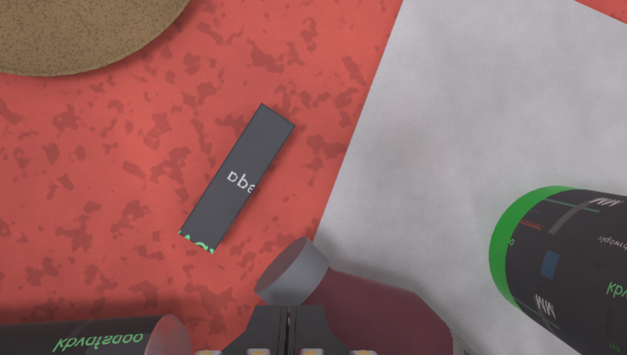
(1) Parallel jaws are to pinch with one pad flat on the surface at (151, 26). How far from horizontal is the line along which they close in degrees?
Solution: 69°
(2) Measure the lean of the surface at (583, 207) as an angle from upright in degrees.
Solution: 0°
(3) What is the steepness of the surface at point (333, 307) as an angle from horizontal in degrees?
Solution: 33°
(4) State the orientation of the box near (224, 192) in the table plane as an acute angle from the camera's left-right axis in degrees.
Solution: 57°
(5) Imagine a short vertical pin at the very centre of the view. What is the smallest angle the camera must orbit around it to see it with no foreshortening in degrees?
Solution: 83°
